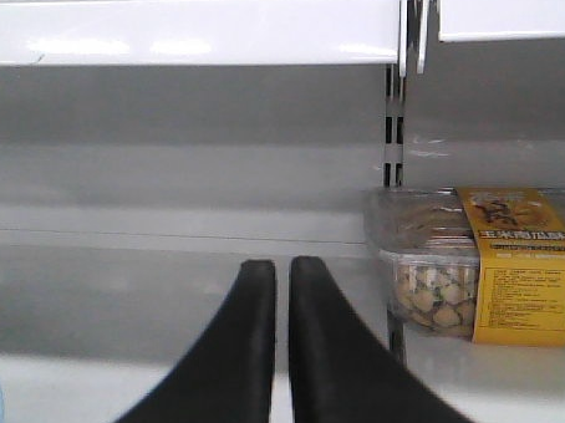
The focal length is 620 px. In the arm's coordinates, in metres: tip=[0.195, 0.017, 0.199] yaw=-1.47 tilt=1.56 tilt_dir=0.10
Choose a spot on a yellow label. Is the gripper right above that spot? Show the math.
Yellow label: pixel (514, 264)
Where the gripper would land: below the picture
Gap right in the picture ≈ 0.173 m
Gap up in the picture ≈ 0.301 m
Picture right, in the arm's axes = (cos(yaw), sin(yaw)) = (cos(-1.47), sin(-1.47)) = (0.101, -0.995)
Picture up, in the arm's axes = (-sin(yaw), cos(yaw)) = (0.995, 0.101)
Move = gap right × picture right + gap up × picture up = 0.173 × (0.101, -0.995) + 0.301 × (0.995, 0.101) = (0.317, -0.142) m
New position = tip + move = (0.195, 0.017) + (0.317, -0.142) = (0.512, -0.125) m
Distance to move = √(0.317² + (-0.142)²) = 0.347 m
Lined up (within 0.02 m)? 0.347 ≥ 0.02, so no
